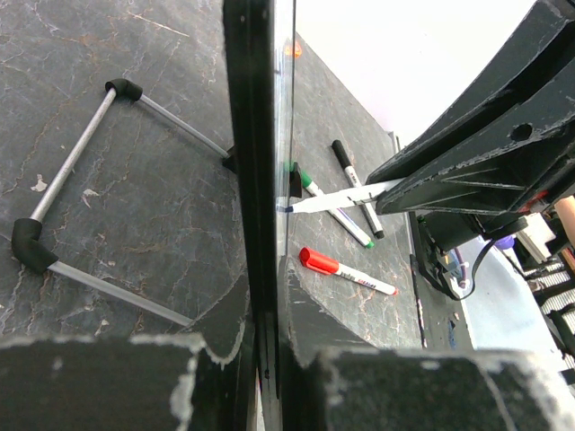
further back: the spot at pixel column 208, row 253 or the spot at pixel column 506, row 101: The spot at pixel column 208, row 253.
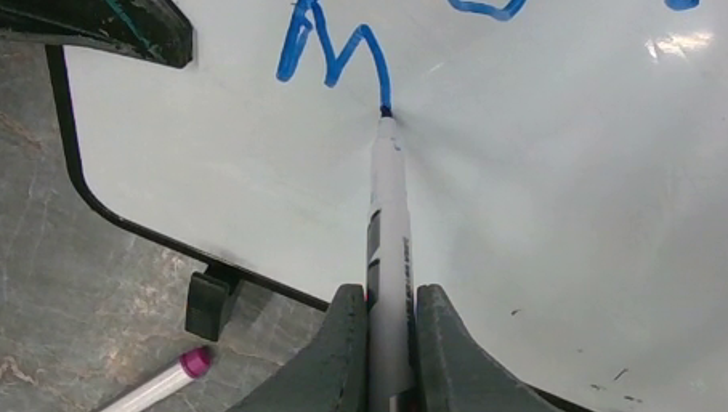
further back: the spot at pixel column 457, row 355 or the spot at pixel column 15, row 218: The spot at pixel column 15, row 218.
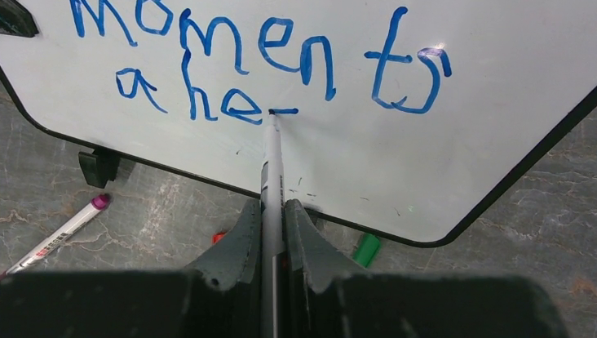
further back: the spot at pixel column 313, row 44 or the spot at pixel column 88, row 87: The spot at pixel column 88, row 87.
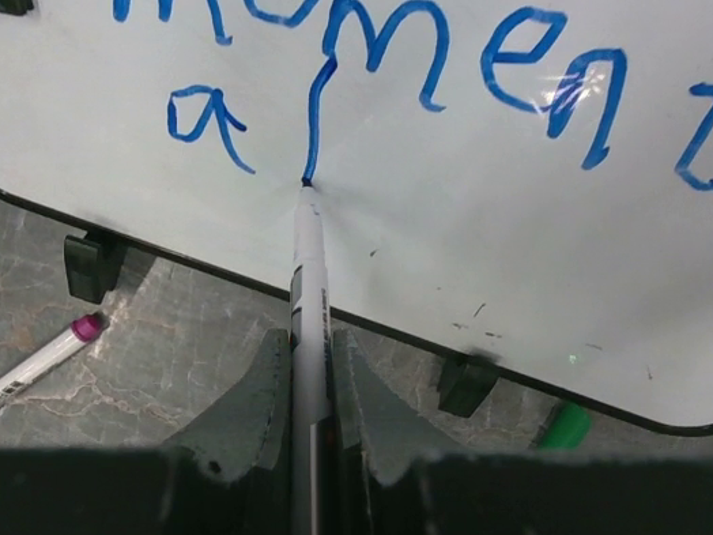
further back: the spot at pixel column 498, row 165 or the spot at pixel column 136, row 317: The spot at pixel column 136, row 317.
